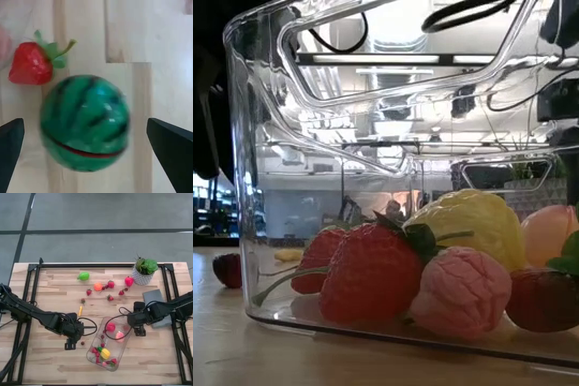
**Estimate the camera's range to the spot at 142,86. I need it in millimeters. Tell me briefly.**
The scene depth at the spot at 142,86 is 166 millimetres.

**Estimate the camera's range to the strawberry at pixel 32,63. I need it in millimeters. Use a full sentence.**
The scene depth at the strawberry at pixel 32,63 is 111 millimetres.

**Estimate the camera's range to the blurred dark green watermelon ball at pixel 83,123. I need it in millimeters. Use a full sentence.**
The scene depth at the blurred dark green watermelon ball at pixel 83,123 is 100 millimetres.

